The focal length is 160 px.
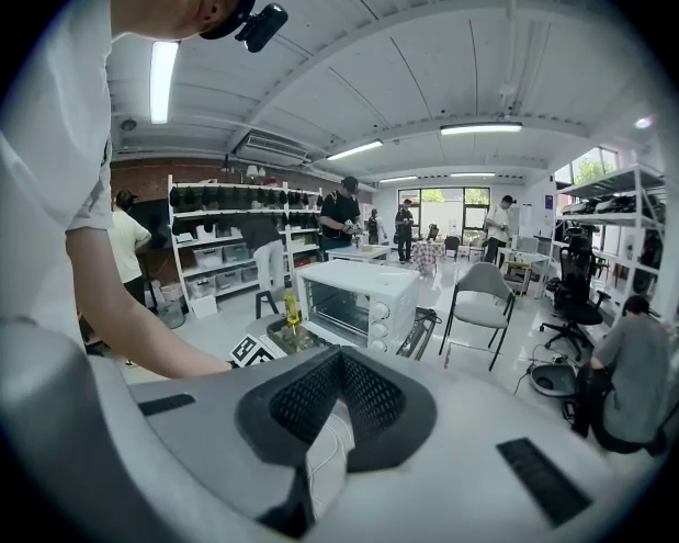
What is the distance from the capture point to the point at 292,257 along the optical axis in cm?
364.7

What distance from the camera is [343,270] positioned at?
0.65 meters

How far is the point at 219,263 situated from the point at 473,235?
7.79 m

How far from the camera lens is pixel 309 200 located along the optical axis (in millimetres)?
3859

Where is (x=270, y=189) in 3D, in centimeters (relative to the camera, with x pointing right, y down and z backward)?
(-135.5, -160.1, -289.8)

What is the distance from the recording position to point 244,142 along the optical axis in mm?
2294

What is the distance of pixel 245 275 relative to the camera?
114.30 inches

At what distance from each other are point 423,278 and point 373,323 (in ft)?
11.73

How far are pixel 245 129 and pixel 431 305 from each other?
4.18 m

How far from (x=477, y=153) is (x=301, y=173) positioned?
4.63 m

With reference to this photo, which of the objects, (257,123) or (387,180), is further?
(387,180)

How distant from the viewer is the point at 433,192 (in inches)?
211.91

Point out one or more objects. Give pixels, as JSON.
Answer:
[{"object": "oven", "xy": [354, 301]}]

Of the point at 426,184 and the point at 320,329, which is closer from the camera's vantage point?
the point at 320,329

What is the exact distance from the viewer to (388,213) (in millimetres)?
6004

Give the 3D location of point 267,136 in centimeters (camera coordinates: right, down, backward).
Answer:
(-134.5, -247.9, -239.0)

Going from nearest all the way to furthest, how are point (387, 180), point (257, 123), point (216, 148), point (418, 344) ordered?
1. point (418, 344)
2. point (257, 123)
3. point (216, 148)
4. point (387, 180)

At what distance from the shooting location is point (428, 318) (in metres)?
0.78
